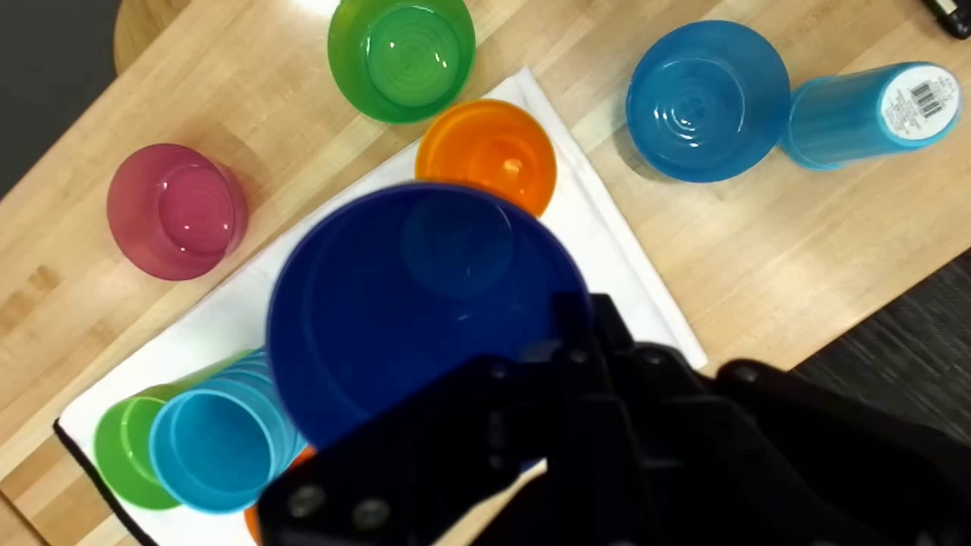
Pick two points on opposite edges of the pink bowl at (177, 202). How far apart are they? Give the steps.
Physical span ≈ 11.6 cm
Opposite edges: (141, 268), (206, 159)
Apparent span = sqrt((206 - 141)^2 + (268 - 159)^2) = 127 px
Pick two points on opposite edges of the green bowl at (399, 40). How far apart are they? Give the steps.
Physical span ≈ 11.8 cm
Opposite edges: (329, 61), (473, 61)
Apparent span = 473 - 329 = 144 px
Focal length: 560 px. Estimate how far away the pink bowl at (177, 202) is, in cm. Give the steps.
Distance = focal length * physical span / apparent span = 560 * 11.6 / 127 = 51.1 cm
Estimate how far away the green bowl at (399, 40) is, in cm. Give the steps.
Distance = focal length * physical span / apparent span = 560 * 11.8 / 144 = 45.9 cm
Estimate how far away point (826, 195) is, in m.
0.466
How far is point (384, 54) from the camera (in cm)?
48.7
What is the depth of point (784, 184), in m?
0.469
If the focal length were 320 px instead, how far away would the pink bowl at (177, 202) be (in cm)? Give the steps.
Distance = focal length * physical span / apparent span = 320 * 11.6 / 127 = 29.2 cm
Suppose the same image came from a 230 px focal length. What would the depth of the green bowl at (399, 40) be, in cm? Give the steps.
Distance = focal length * physical span / apparent span = 230 * 11.8 / 144 = 18.8 cm
